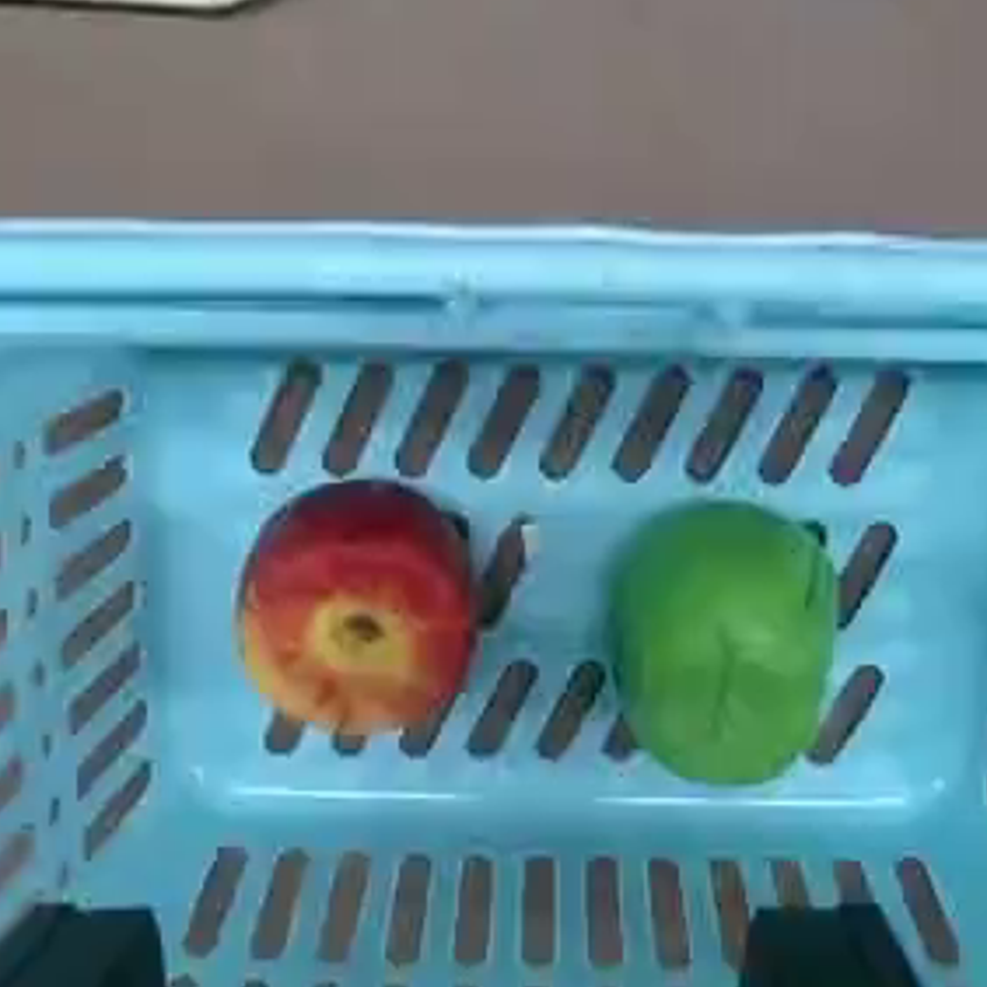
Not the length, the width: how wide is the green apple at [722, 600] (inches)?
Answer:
2in
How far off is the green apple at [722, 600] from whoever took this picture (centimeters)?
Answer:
35cm
